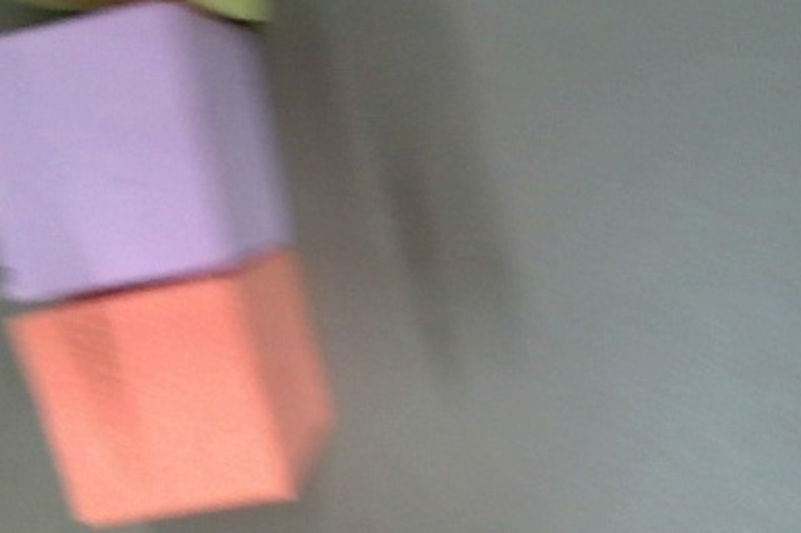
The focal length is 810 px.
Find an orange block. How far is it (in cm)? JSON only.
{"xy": [179, 392], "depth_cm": 20.8}
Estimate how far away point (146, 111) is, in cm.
19.0
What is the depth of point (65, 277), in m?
0.202
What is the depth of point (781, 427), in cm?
25.4
